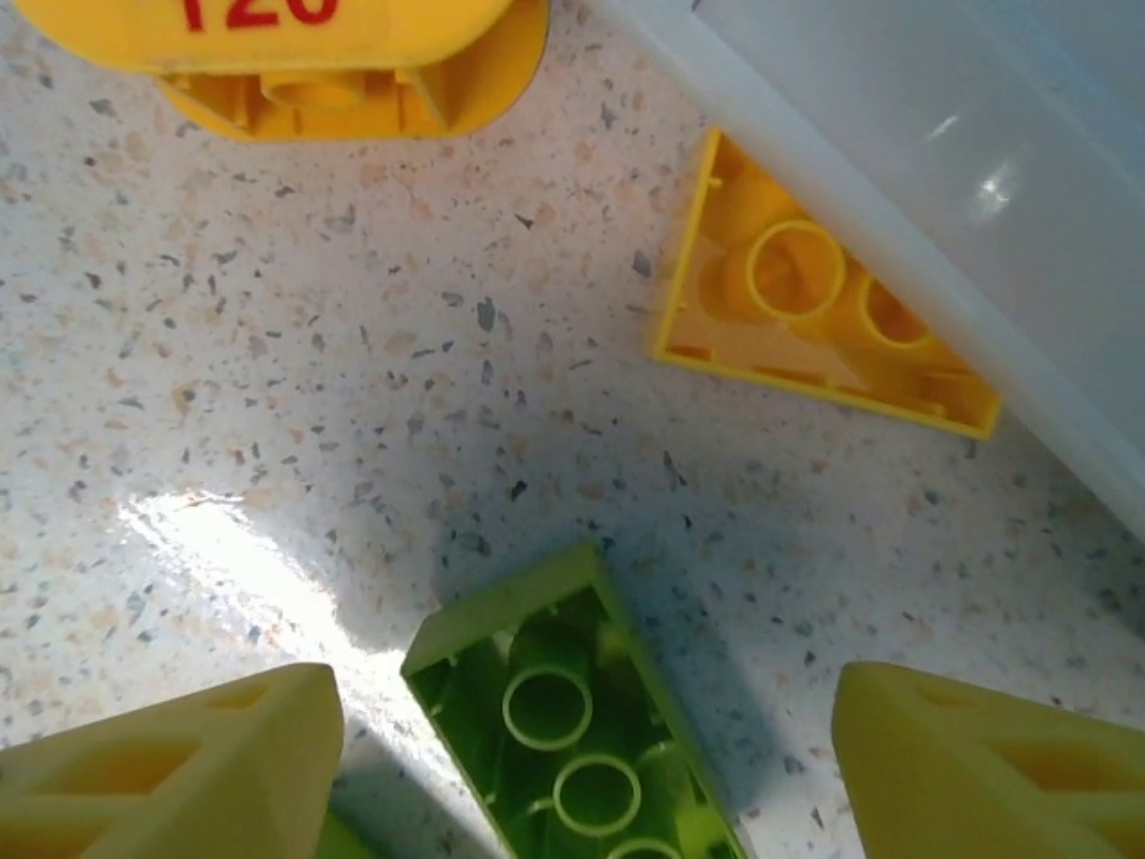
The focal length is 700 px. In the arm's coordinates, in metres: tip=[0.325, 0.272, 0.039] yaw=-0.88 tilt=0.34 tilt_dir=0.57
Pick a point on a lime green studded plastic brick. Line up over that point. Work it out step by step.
Lime green studded plastic brick: pixel (539, 688)
Going straight down, the gripper lands at: (582, 670)
Offset right in the image ≈ -0.006 m
Offset up in the image ≈ -0.003 m
Image right, in the arm's axes = (cos(yaw), sin(yaw)) = (cos(-0.88), sin(-0.88)) = (0.637, -0.771)
Image up, in the arm's axes = (-sin(yaw), cos(yaw)) = (0.771, 0.637)
Move = offset right × image right + offset up × image up = -0.006 × (0.637, -0.771) + (-0.003) × (0.771, 0.637) = (-0.006, 0.003) m
Target = tip + move = (0.325, 0.272) + (-0.006, 0.003) = (0.319, 0.275) m
Length of the move = √((-0.006)² + 0.003²) = 0.007 m
Lined up before moving (within 0.02 m)? 0.007 < 0.02, so yes
